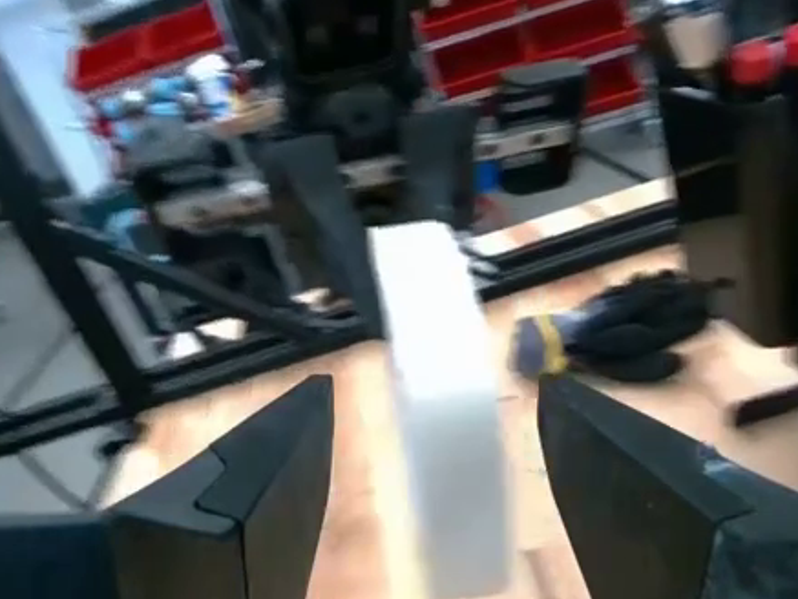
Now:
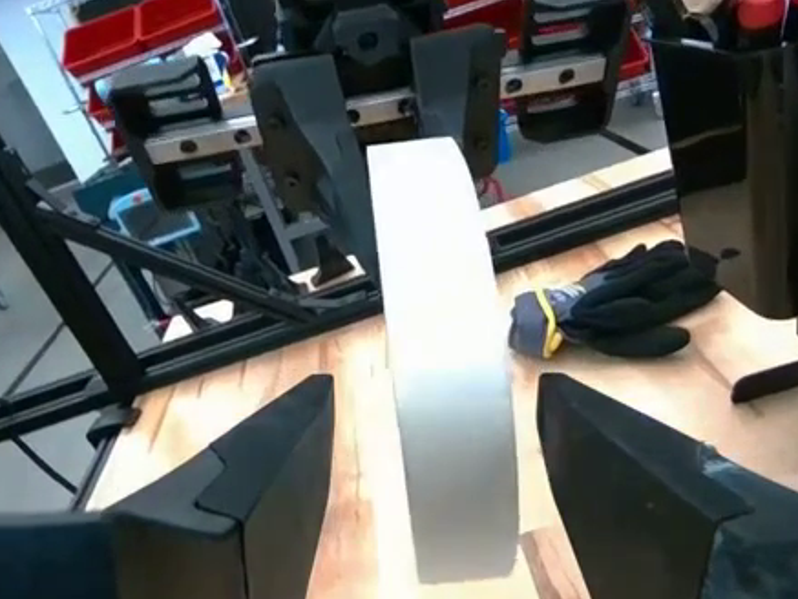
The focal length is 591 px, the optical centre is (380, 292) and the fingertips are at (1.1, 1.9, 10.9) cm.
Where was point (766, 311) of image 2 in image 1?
[760, 338]
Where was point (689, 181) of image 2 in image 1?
[687, 215]
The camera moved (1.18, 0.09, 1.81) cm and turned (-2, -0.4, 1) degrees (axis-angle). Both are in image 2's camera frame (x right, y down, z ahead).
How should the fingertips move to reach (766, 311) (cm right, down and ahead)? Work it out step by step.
Match in image 1: (760, 338)
Lens distortion: small
With the camera's turn undone = (760, 338) rotated by (2, 0.4, -1) degrees = (766, 311)
Parallax in x = 766 - 766 = 0 px, too small to triangulate
Estimated depth ≈ 28.2 cm
Right of the camera ≈ 18.6 cm
Down from the camera ≈ 0.9 cm
Offset = (right, down, depth) - fingertips = (18.6, 0.9, 28.2) - (1.1, 1.9, 10.9) = (17.5, -1.0, 17.3) cm
If I closed now, would that point be between the fingertips? no
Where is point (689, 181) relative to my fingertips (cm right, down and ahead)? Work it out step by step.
Match in image 1: (687, 215)
Lens distortion: small
With the camera's turn undone = (687, 215) rotated by (2, 0.4, -1) degrees = (692, 188)
Parallax in y = 188 - 181 = 7 px, too small to triangulate
Estimated depth ≈ 30.1 cm
Right of the camera ≈ 15.9 cm
Down from the camera ≈ -5.7 cm
Offset = (right, down, depth) - fingertips = (15.9, -5.7, 30.1) - (1.1, 1.9, 10.9) = (14.8, -7.6, 19.2) cm
If I closed now, would that point be between the fingertips? no
